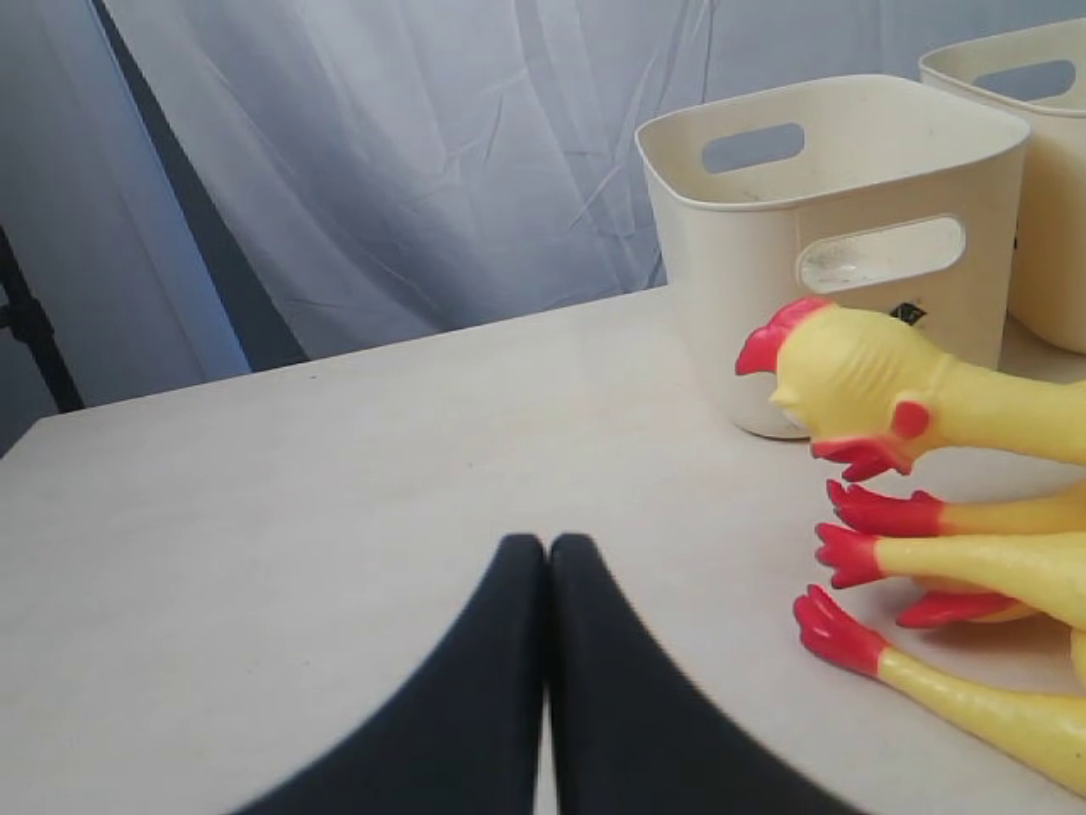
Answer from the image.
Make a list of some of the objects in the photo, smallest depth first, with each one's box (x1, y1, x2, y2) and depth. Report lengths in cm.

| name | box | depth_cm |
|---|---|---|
| yellow rubber chicken | [736, 297, 1086, 796] | 27.5 |
| beige plastic bin | [636, 75, 1028, 438] | 38.9 |
| beige plastic bin | [920, 19, 1086, 353] | 63.9 |

